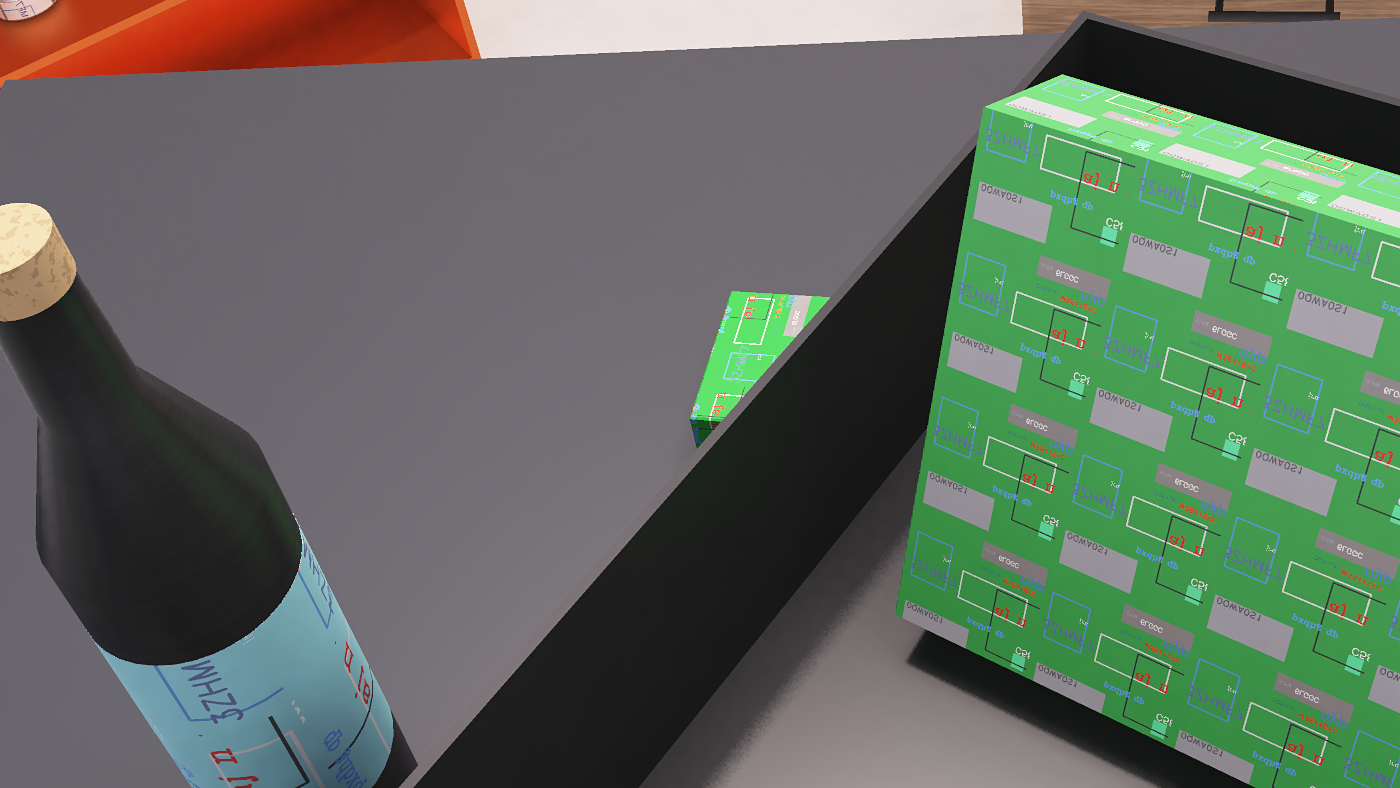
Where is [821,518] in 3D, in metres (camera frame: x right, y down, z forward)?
(0.049, 0.050, 0.773)

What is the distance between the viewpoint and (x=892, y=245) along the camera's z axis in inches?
29.07

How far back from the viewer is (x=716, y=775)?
726 millimetres

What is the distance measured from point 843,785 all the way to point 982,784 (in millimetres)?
51

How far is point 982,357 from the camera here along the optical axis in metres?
0.673

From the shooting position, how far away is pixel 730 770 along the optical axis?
72.6 centimetres

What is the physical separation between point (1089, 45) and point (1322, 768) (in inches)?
12.88

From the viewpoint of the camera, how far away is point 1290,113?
2.549 ft

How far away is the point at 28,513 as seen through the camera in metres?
0.884

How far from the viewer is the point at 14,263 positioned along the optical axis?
0.525 m

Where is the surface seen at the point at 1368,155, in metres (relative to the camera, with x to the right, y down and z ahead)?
(0.266, -0.095, 0.767)

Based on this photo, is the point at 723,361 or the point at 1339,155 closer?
the point at 1339,155

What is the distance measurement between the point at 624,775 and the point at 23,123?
23.53 inches

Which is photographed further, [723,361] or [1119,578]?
[723,361]

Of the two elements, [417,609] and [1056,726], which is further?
[417,609]

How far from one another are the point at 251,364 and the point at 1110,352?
0.454 metres

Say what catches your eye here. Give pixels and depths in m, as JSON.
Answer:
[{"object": "bottle", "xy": [183, 551], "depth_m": 0.588}]

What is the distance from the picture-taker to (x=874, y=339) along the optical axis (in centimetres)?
75.4
